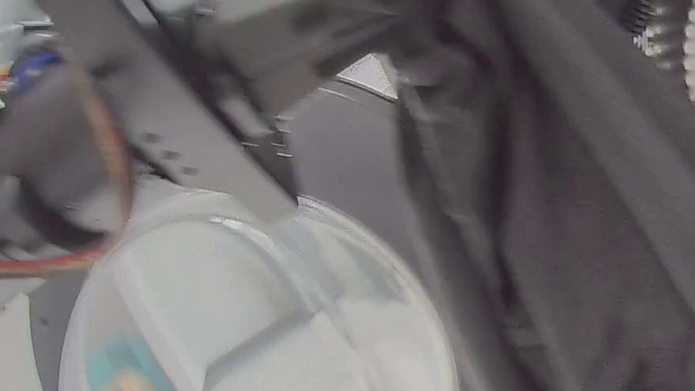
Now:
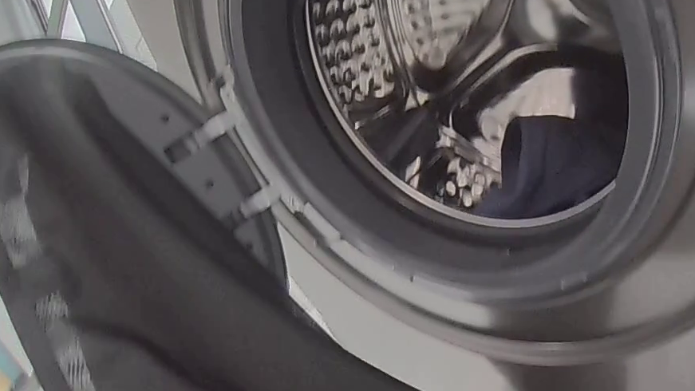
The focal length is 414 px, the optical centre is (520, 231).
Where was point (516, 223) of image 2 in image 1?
out of view
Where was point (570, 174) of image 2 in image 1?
out of view
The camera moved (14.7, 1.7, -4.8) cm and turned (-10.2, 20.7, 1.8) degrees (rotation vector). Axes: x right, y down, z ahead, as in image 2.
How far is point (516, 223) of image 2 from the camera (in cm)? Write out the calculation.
Match in image 1: out of view, so can't triangulate
Estimated depth ≈ 36.2 cm
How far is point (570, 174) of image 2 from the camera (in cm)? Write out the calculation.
Match in image 1: out of view, so can't triangulate
Estimated depth ≈ 39.9 cm
